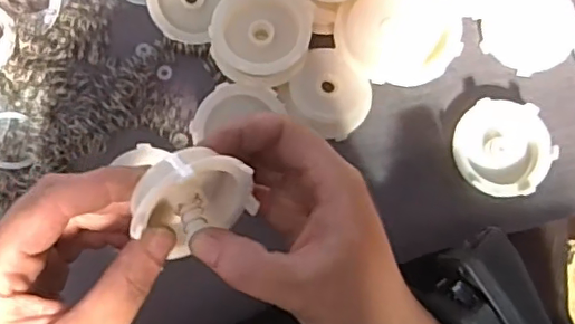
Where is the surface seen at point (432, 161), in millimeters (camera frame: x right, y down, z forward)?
(84, 0, 375)

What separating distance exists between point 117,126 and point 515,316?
23.3 cm

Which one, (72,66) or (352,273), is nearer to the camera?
(352,273)

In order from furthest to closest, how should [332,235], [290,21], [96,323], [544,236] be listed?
[544,236]
[290,21]
[332,235]
[96,323]

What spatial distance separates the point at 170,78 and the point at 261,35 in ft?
0.206

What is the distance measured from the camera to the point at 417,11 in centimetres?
36.1

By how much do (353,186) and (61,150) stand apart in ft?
0.599

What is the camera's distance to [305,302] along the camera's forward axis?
25.0 cm

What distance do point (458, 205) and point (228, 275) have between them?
177 mm

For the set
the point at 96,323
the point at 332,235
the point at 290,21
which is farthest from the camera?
the point at 290,21

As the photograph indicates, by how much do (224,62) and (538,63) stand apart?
0.619 ft

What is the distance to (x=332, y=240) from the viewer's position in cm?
25.7

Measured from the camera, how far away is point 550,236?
494mm

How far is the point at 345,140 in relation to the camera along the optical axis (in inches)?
14.85

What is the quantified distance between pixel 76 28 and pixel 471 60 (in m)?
0.238

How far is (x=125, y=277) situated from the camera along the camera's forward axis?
236 millimetres

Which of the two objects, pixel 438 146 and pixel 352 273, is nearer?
pixel 352 273

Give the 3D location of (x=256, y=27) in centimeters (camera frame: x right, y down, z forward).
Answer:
(-1.8, -7.6, 35.7)

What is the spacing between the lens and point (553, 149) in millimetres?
363

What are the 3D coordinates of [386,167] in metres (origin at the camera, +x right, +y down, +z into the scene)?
(0.058, 0.003, 0.374)

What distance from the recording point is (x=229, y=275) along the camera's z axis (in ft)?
0.799

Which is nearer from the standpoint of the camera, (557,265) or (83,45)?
(83,45)

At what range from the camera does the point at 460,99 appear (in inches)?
15.11
